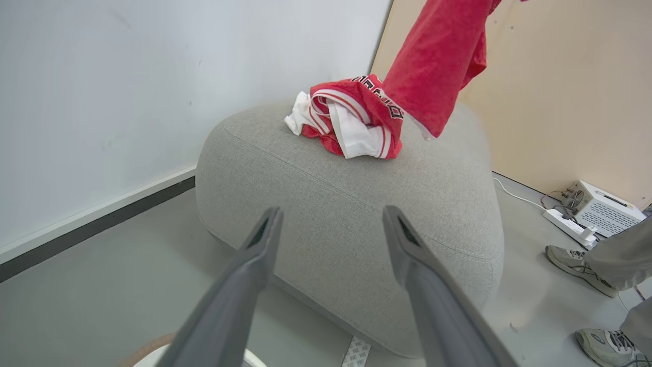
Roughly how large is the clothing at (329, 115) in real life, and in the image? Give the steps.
True size ~ 19.0 cm
Edge pixels: (289, 115), (403, 117)
Size in pixels = sqrt((403 - 289)**2 + (117 - 115)**2) = 114 px
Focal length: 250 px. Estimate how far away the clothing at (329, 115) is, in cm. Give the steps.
Depth = focal length * true size / size in pixels = 250 * 19.0 / 114 = 41.7 cm
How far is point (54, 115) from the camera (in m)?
0.39
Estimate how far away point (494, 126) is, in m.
1.36
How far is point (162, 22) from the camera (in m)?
0.47
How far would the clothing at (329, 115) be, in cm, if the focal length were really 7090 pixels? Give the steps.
Depth = focal length * true size / size in pixels = 7090 * 19.0 / 114 = 1181.7 cm
